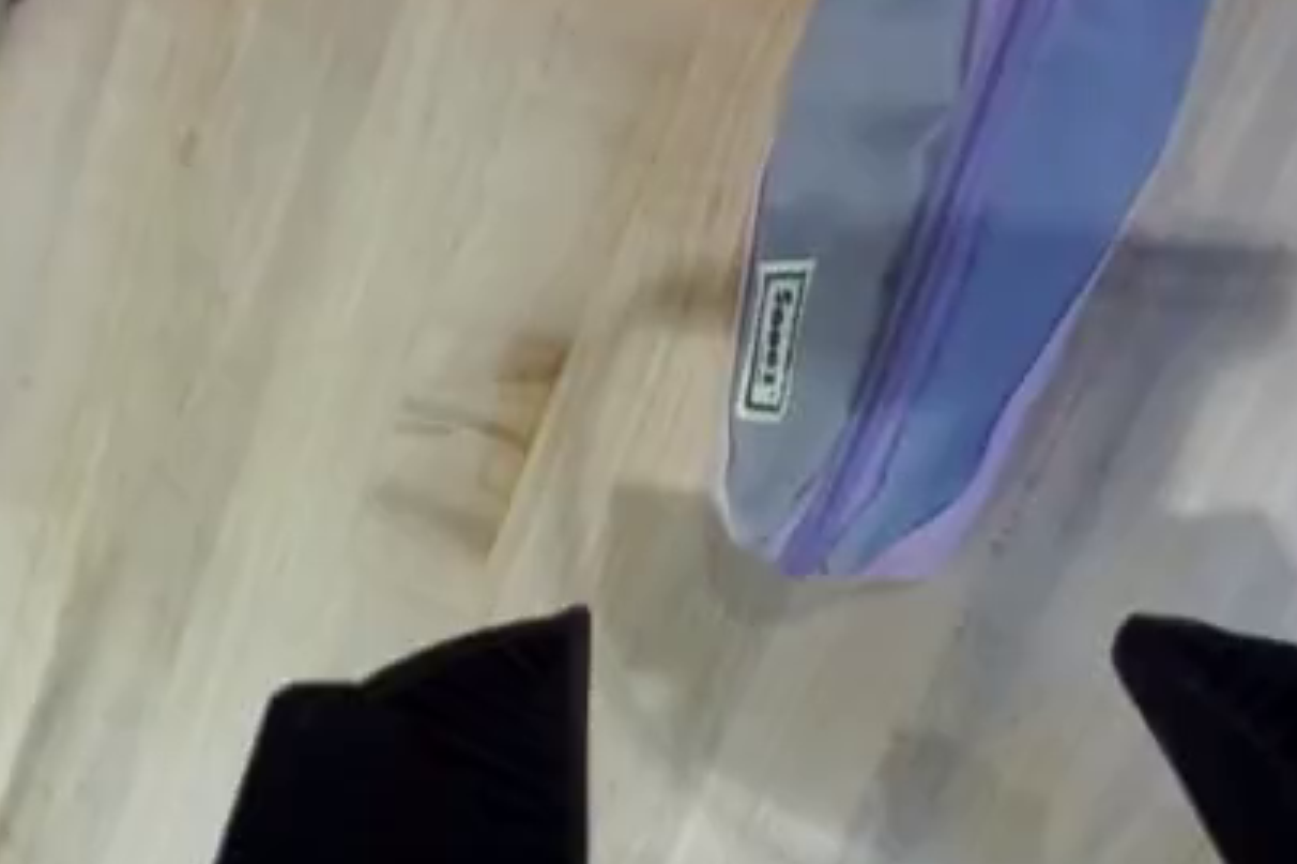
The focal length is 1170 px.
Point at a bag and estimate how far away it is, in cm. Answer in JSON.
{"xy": [955, 252], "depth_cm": 24.6}
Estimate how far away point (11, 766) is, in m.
0.43
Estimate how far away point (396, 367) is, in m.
0.37
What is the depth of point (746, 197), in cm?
34.1
